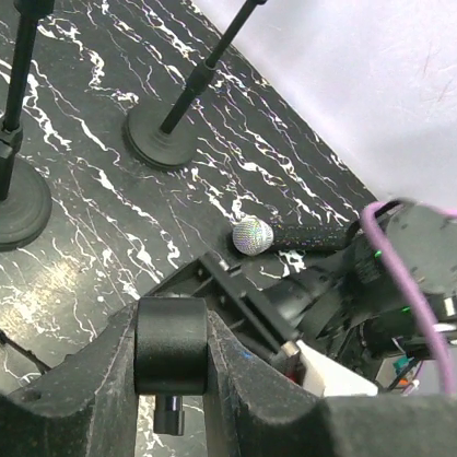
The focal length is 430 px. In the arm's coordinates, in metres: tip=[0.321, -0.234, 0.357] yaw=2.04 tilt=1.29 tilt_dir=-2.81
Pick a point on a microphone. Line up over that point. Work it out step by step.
Microphone: at (256, 237)
Going straight down, the gripper lands at: (171, 318)
Gap right in the image ≈ 0.253 m
Gap up in the image ≈ 0.210 m
Image right, in the arm's axes = (cos(yaw), sin(yaw)) = (cos(2.04), sin(2.04)) = (-0.452, 0.892)
Image up, in the arm's axes = (-sin(yaw), cos(yaw)) = (-0.892, -0.452)
Move = gap right · image right + gap up · image up = 0.253 · (-0.452, 0.892) + 0.210 · (-0.892, -0.452) = (-0.302, 0.131) m
Goal = tip + move = (0.321, -0.234) + (-0.302, 0.131) = (0.019, -0.103) m
Distance to move = √((-0.302)² + 0.131²) = 0.329 m
Already lined up (within 0.02 m)? 0.329 ≥ 0.02, so no
